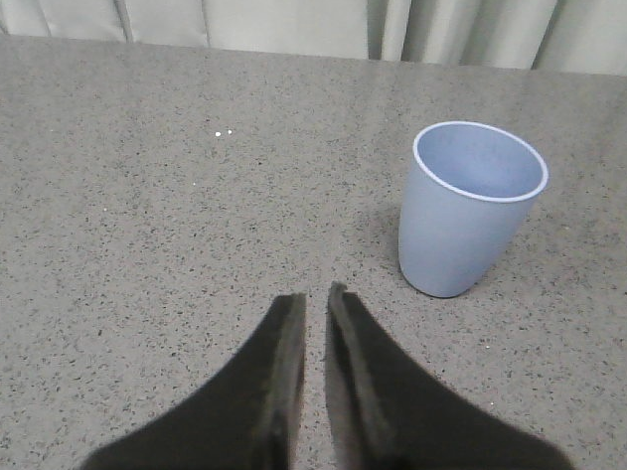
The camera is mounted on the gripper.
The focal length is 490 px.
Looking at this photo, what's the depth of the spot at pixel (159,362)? 0.296 m
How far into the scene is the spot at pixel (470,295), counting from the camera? 0.351 m
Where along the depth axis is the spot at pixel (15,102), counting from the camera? 0.470 m
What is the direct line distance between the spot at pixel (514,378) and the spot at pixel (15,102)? 0.493 m
